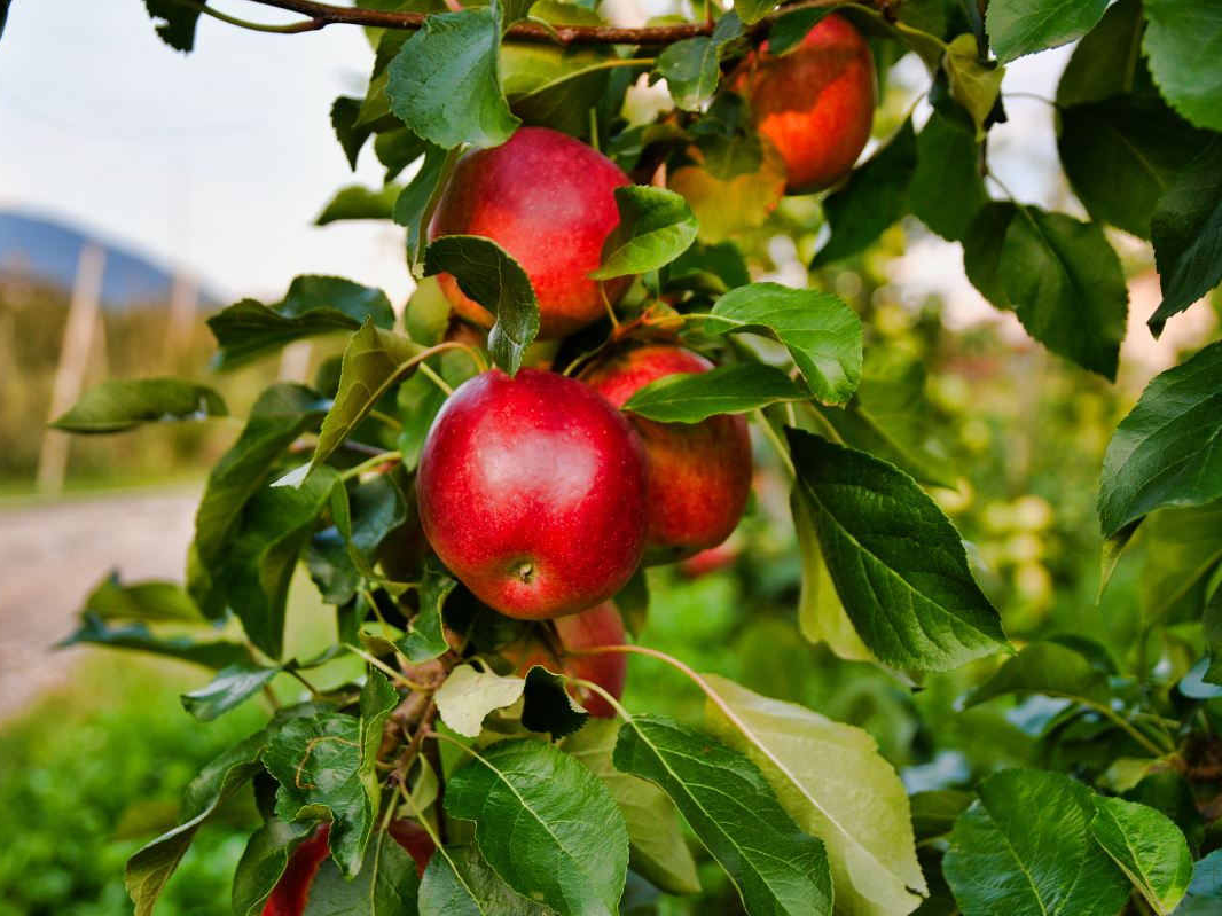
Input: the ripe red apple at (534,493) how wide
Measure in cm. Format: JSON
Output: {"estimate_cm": 7.8}
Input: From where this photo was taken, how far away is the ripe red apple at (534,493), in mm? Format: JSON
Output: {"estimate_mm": 441}
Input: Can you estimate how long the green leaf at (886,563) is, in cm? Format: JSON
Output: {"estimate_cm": 9.0}
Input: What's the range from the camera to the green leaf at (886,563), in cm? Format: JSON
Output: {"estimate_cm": 44.3}
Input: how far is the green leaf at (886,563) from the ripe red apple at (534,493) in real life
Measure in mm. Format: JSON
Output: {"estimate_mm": 110}
